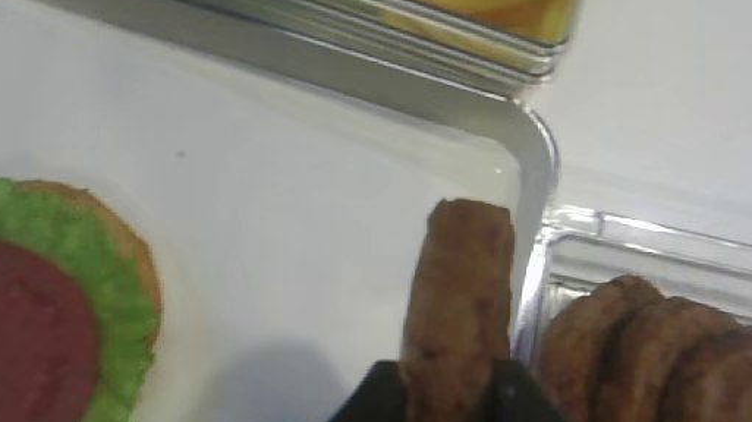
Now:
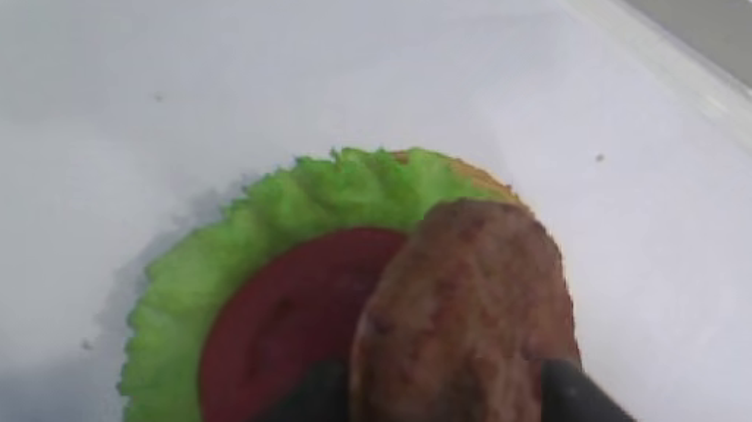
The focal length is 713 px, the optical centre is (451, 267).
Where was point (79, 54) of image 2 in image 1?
out of view
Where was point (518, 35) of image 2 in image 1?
[96, 81]
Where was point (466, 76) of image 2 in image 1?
[61, 120]
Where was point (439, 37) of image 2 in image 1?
[34, 98]
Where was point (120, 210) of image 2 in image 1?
out of view
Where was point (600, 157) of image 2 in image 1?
[181, 151]
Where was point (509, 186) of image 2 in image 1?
[102, 190]
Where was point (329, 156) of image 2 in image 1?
out of view
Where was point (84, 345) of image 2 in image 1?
out of view
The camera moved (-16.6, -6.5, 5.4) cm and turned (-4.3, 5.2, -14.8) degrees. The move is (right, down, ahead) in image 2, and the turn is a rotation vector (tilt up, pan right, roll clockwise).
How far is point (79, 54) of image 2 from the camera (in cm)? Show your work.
Match in image 1: out of view, so can't triangulate
Depth ≈ 19.4 cm
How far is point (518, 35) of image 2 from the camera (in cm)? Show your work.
Match in image 1: (96, 81)
Lens distortion: small
Corrected for the turn = (96, 81) rotated by (4.3, -5.2, 14.8) degrees = (73, -88)
Shift in x = 73 - 518 = -445 px
Pixels from centre = 73 - 451 = -378 px
Depth = (focal length × move right - pixels from centre × move ahead) / shift = (713 × (-16.6) - (-378) × 5.4) / (-445) = (-11835.8 - (-2041.2)) / (-445) = -9794.6 / (-445) = 22.0 cm
